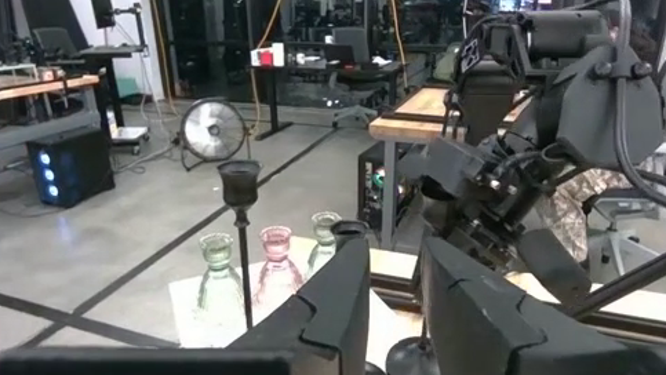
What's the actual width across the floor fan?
0.52 m

